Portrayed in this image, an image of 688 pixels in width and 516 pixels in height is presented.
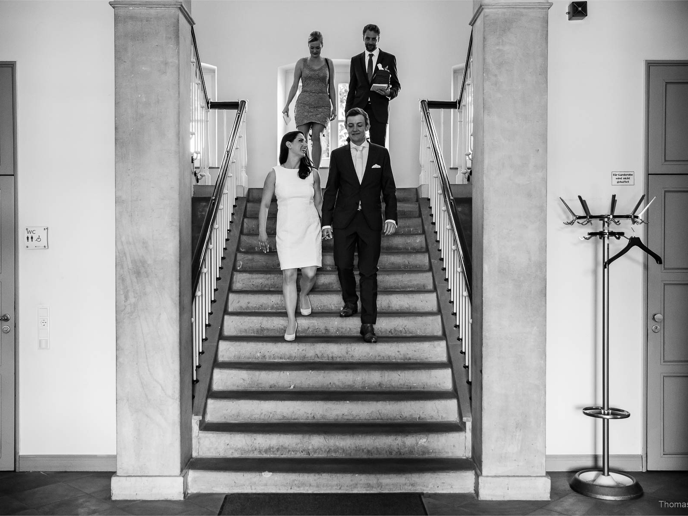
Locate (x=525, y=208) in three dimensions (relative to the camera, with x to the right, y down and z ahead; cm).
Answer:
(113, -31, 389)

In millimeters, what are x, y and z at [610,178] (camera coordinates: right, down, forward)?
(1975, -588, 4623)

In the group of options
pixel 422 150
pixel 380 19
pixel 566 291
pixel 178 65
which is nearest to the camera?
pixel 178 65

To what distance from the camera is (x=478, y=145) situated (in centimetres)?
397

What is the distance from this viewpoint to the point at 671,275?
4.69 metres

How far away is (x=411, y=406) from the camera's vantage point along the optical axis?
4390 millimetres

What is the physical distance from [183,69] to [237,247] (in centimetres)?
225

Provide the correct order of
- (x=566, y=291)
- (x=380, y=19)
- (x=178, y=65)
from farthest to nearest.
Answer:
(x=380, y=19)
(x=566, y=291)
(x=178, y=65)

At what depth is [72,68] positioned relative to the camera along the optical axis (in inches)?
182

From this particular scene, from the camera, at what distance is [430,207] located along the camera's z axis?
6.40m

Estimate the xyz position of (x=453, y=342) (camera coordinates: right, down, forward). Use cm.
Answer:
(84, 65, 475)

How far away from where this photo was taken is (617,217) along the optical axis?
13.9ft

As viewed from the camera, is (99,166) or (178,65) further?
(99,166)

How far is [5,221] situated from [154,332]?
173cm

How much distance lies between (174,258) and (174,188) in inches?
17.1

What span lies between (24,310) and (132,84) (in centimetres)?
199

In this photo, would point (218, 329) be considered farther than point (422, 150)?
No

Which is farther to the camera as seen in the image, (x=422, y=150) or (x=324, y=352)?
(x=422, y=150)

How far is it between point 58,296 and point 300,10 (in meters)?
5.55

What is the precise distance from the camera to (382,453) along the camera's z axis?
4174 millimetres

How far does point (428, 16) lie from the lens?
8.56 meters

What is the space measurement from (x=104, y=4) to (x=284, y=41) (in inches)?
164

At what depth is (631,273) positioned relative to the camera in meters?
4.65
